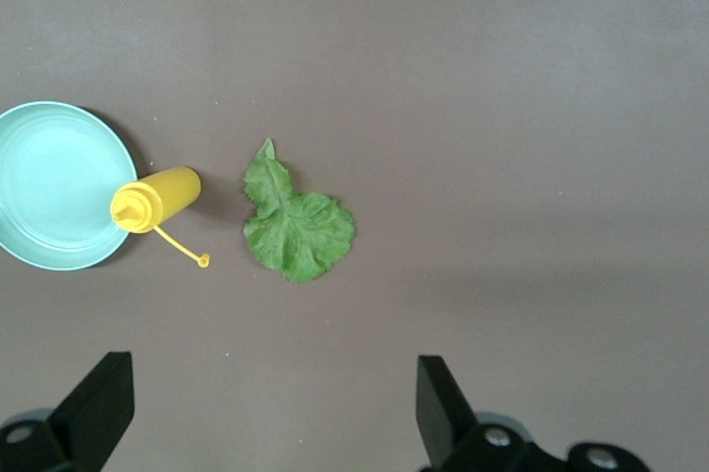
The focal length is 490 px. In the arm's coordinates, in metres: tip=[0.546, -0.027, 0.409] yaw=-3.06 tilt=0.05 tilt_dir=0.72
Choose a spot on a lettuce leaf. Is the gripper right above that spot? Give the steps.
Lettuce leaf: pixel (298, 234)
Where the gripper would land: (313, 189)
Gap right in the image ≈ -0.018 m
Gap up in the image ≈ -0.054 m
Image right, in the arm's axes = (cos(yaw), sin(yaw)) = (cos(-3.06), sin(-3.06)) = (-0.997, -0.082)
Image up, in the arm's axes = (-sin(yaw), cos(yaw)) = (0.082, -0.997)
Move = gap right × image right + gap up × image up = -0.018 × (-0.997, -0.082) + (-0.054) × (0.082, -0.997) = (0.014, 0.055) m
Goal = tip + move = (0.546, -0.027) + (0.014, 0.055) = (0.560, 0.028) m
Distance to move = √(0.014² + 0.055²) = 0.057 m
Lined up (within 0.02 m)? 0.057 ≥ 0.02, so no
